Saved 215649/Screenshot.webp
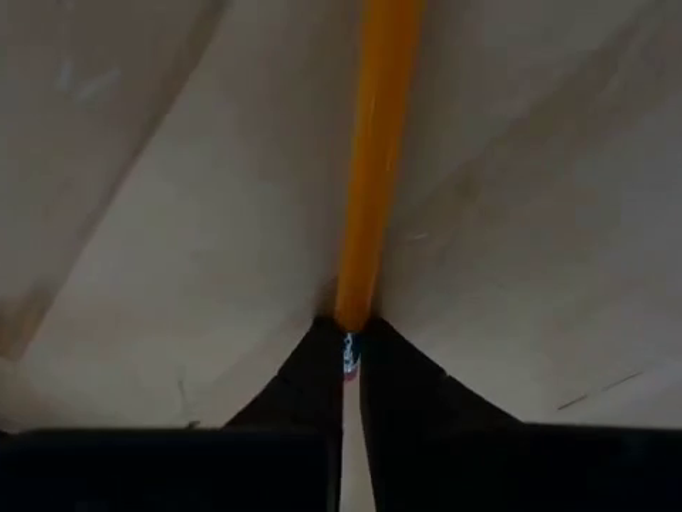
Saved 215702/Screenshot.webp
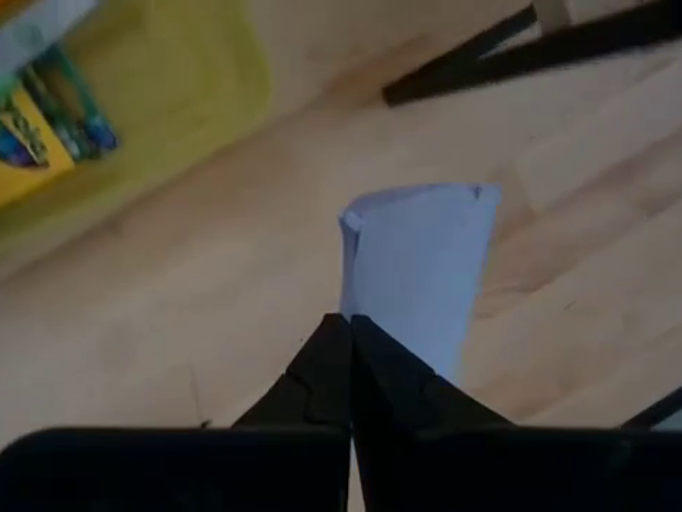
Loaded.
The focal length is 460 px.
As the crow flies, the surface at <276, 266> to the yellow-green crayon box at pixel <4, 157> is 5.8 inches.
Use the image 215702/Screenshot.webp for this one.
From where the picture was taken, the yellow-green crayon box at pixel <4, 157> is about 7.7 inches away.
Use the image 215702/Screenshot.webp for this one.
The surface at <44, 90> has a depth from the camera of 8.3 inches.
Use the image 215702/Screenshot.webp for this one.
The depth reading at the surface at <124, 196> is 9.5 inches.
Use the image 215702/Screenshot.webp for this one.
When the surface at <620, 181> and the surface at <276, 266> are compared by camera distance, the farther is the surface at <620, 181>.
